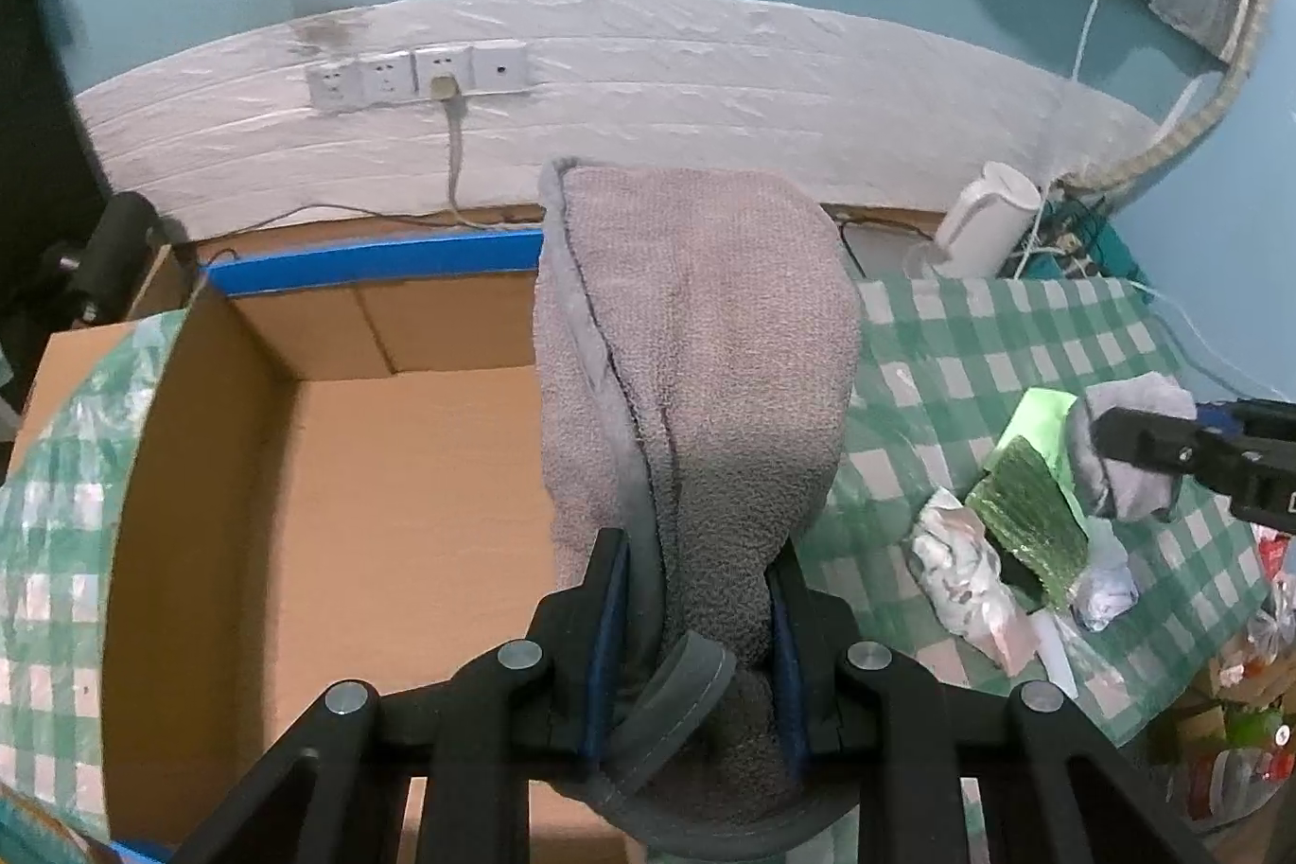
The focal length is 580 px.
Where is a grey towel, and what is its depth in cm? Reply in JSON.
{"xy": [694, 301], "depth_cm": 14.0}
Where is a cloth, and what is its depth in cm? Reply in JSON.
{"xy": [1110, 489], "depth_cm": 17.0}
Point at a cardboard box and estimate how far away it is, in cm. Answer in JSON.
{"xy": [338, 506], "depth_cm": 29.2}
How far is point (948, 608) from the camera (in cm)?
29.8
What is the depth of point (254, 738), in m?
0.205
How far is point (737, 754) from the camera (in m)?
0.092
